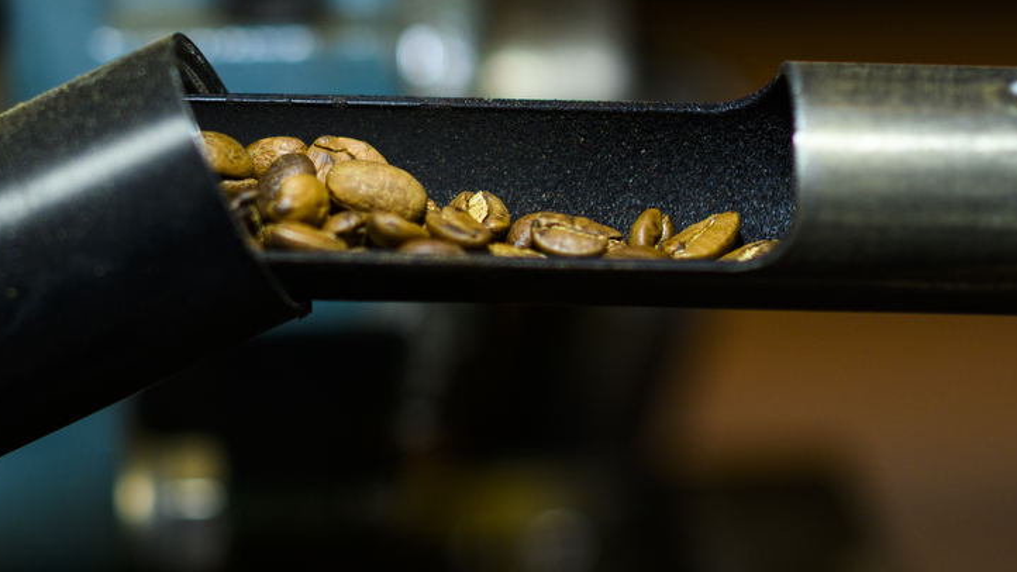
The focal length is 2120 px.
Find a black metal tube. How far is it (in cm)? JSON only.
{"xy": [62, 262], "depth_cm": 24.2}
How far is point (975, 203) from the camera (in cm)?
23.8
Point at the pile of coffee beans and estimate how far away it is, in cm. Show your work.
Pixel: (423, 227)
Edge pixels: (219, 175), (771, 250)
Size in pixels = sqrt((771 - 219)^2 + (250 - 175)^2) = 557 px
True size: about 6.5 cm
Distance = focal length * true size / size in pixels = 2120 * 6.5 / 557 = 24.7 cm
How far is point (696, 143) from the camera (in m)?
0.251
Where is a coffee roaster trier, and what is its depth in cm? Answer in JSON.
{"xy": [171, 272], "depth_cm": 23.9}
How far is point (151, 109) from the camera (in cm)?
23.8
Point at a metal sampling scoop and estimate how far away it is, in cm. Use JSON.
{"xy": [782, 169], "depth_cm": 25.1}
